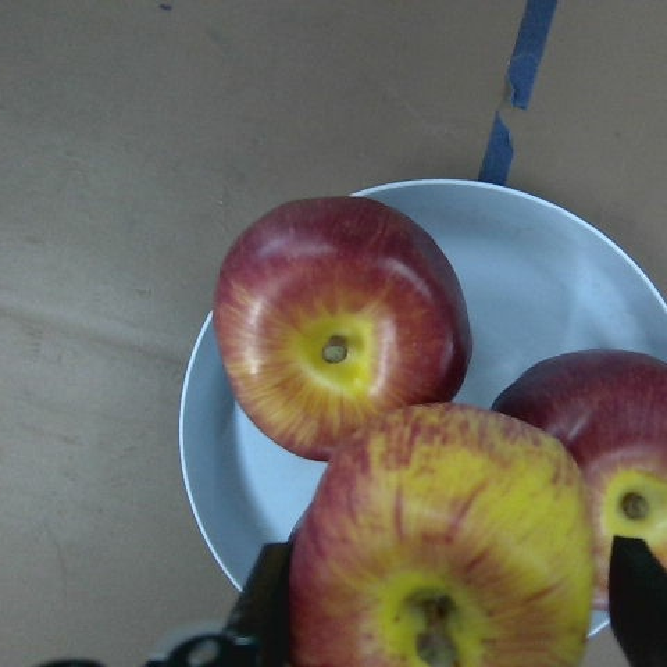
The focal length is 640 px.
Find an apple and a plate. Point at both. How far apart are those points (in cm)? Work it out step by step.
Apple: pixel (442, 542), depth ≈ 12.0 cm
Plate: pixel (553, 264), depth ≈ 22.8 cm
Gap in the image plane ≈ 7.7 cm
Depth gap = 22.8 - 12.0 = 10.8 cm
Total distance = √(gap in the image plane² + depth gap²) = √(7.7² + 10.8²) = 13.3 cm
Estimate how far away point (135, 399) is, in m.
0.248
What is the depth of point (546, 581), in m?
0.120
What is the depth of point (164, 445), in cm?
25.0
